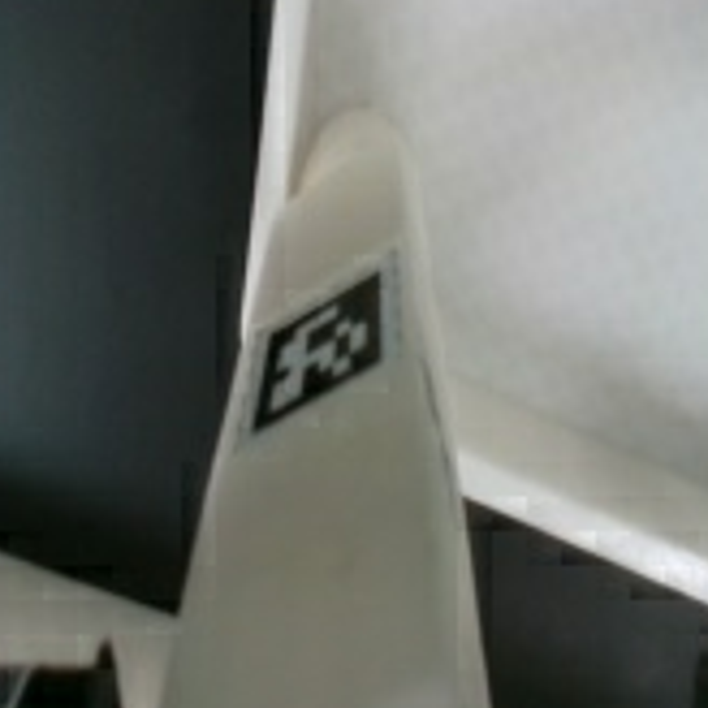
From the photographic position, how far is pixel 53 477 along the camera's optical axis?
0.209 metres

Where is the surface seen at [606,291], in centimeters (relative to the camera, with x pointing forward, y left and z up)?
(18.8, -7.0, 1.0)

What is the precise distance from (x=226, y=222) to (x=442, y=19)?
0.216 ft

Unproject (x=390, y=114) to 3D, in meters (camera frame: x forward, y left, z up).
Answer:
(0.179, -0.010, 0.035)

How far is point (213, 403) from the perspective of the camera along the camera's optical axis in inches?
7.94

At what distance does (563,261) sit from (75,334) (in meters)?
0.139

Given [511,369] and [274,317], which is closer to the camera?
[274,317]

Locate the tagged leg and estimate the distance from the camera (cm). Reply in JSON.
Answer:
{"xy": [317, 395], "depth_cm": 9.4}

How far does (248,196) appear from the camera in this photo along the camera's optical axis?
18.7 cm

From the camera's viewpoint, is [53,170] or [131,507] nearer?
[53,170]

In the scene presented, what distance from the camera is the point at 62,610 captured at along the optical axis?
0.210 metres

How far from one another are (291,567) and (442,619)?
1.9 cm

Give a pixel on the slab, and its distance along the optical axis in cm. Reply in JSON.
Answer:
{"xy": [606, 265], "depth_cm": 18.6}

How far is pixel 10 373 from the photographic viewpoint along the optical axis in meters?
0.201

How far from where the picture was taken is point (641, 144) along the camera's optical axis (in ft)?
0.585

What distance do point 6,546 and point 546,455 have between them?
16.5cm

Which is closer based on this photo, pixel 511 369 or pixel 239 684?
pixel 239 684

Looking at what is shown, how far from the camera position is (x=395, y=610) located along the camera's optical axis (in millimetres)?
62

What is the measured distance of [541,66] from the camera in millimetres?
174
